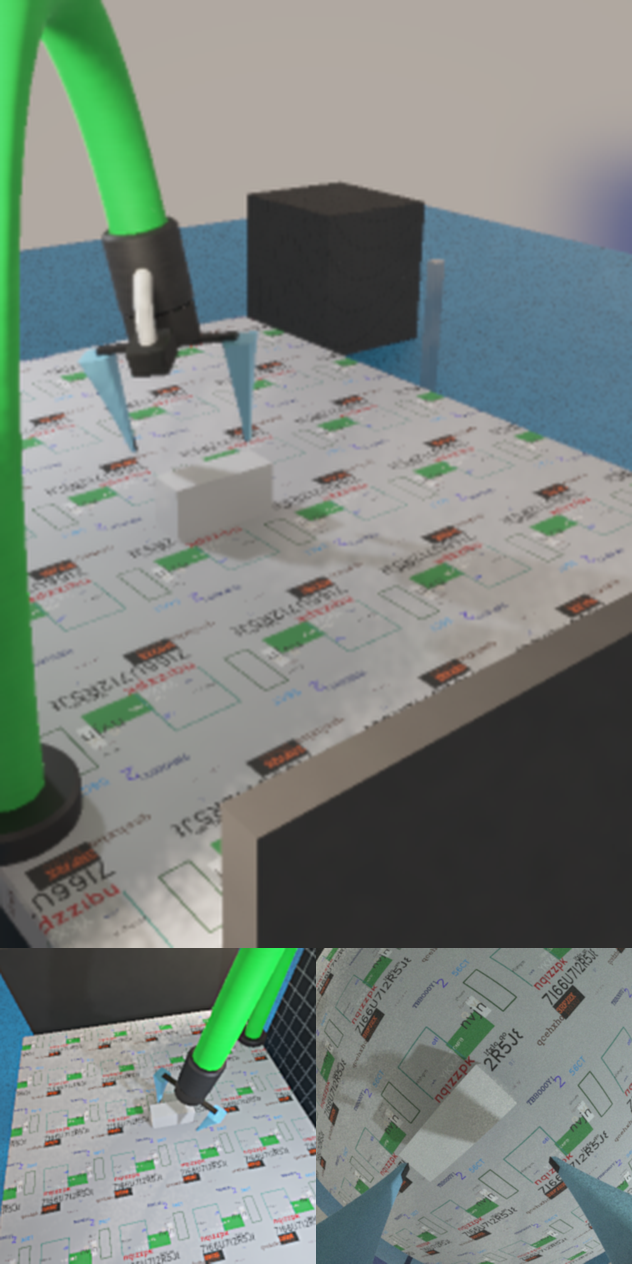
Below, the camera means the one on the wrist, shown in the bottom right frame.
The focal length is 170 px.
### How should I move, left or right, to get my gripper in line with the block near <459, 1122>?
left

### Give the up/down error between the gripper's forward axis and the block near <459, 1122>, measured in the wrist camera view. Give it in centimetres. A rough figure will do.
up by 3

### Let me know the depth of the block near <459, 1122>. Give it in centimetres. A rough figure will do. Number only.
12

